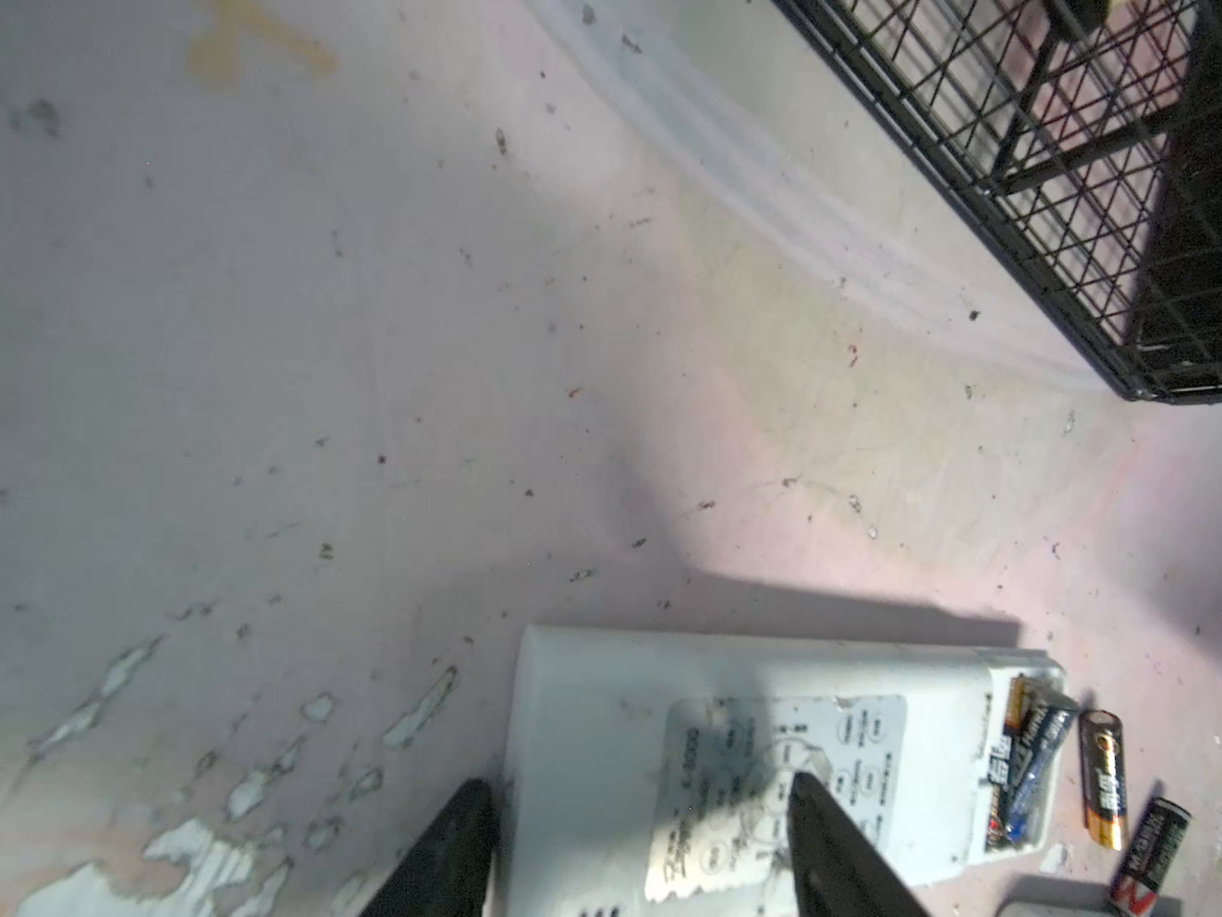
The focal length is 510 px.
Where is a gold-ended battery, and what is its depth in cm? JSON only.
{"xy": [1105, 797], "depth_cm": 17.2}
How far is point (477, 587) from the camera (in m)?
0.096
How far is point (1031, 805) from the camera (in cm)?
14.1
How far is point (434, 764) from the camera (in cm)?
9.5
